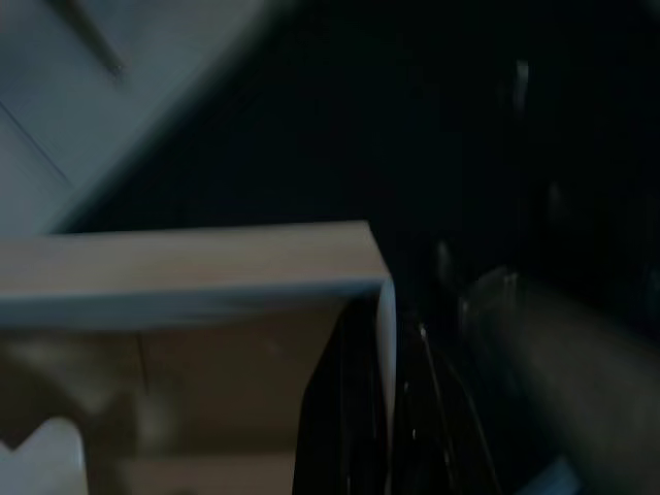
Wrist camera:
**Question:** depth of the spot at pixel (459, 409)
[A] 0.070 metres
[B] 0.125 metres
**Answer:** [A] 0.070 metres

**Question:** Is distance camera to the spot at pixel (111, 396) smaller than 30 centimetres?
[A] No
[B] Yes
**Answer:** [B] Yes

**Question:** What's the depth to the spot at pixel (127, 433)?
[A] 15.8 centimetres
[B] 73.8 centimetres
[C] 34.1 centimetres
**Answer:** [A] 15.8 centimetres

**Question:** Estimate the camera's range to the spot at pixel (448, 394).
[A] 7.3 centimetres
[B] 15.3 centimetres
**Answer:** [A] 7.3 centimetres

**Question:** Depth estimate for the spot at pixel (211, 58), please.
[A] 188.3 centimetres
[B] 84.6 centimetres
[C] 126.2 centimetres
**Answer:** [B] 84.6 centimetres

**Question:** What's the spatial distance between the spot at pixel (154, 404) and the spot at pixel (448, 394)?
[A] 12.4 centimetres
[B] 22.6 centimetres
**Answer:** [A] 12.4 centimetres

